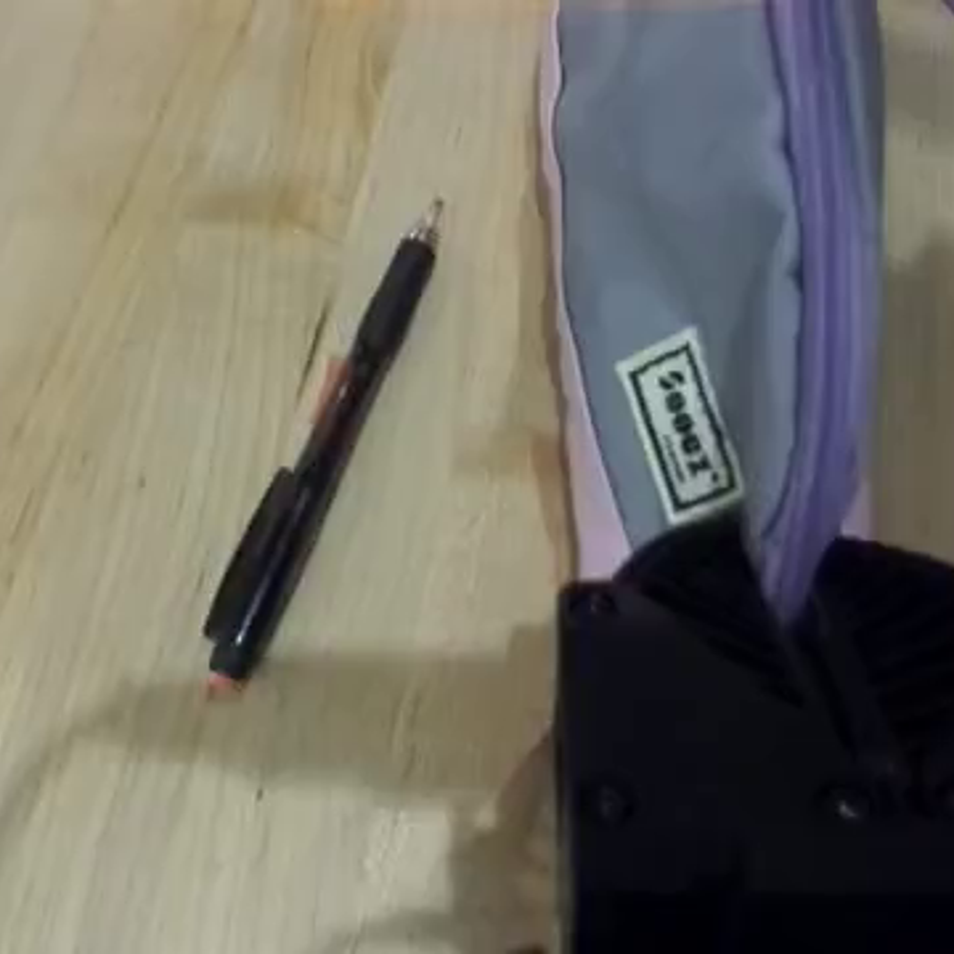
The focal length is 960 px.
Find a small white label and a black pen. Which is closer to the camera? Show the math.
Small white label: pixel (663, 372), depth ≈ 21.4 cm
Black pen: pixel (268, 560), depth ≈ 24.0 cm
Compare the depths: 21.4 < 24.0
Closer to the camera: small white label
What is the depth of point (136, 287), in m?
0.27
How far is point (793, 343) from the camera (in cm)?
18.1
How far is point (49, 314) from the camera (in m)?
0.27
